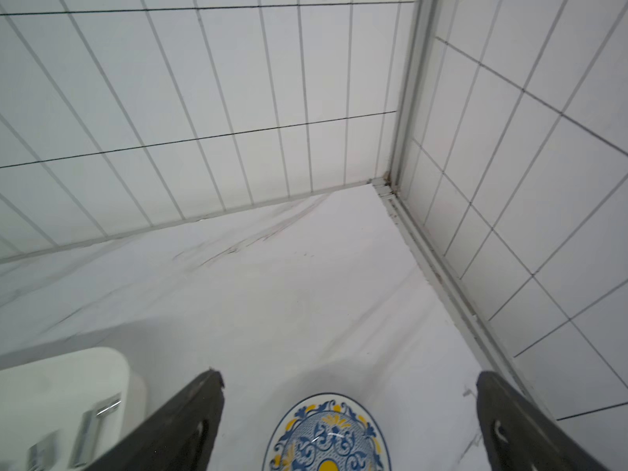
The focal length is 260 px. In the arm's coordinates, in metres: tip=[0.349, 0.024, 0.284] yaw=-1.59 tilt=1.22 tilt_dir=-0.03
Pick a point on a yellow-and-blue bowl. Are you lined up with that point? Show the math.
Yellow-and-blue bowl: at (330, 432)
Where the gripper would land if lowered straight down: (343, 460)
Offset right in the image ~ -0.014 m
Offset up in the image ~ 0.021 m
Image right, in the arm's axes = (cos(yaw), sin(yaw)) = (cos(-1.59), sin(-1.59)) = (-0.019, -1.000)
Image up, in the arm's axes = (-sin(yaw), cos(yaw)) = (1.000, -0.019)
Move = offset right * image right + offset up * image up = -0.014 * (-0.019, -1.000) + 0.021 * (1.000, -0.019) = (0.021, 0.014) m
New position = tip + move = (0.349, 0.024) + (0.021, 0.014) = (0.370, 0.038) m
Length of the move = sqrt(0.021**2 + 0.014**2) = 0.025 m
Lined up (within 0.02 m)? 0.025 >= 0.02, so no
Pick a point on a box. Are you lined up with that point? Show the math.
Box: at (64, 375)
Where the gripper would land if lowered straight down: (343, 460)
Offset right in the image ~ -0.333 m
Offset up in the image ~ 0.068 m
Image right, in the arm's axes = (cos(yaw), sin(yaw)) = (cos(-1.59), sin(-1.59)) = (-0.019, -1.000)
Image up, in the arm's axes = (-sin(yaw), cos(yaw)) = (1.000, -0.019)
Move = offset right * image right + offset up * image up = -0.333 * (-0.019, -1.000) + 0.068 * (1.000, -0.019) = (0.074, 0.332) m
New position = tip + move = (0.349, 0.024) + (0.074, 0.332) = (0.423, 0.356) m
Length of the move = sqrt(0.074**2 + 0.332**2) = 0.340 m
Lined up (within 0.02 m)? 0.340 >= 0.02, so no
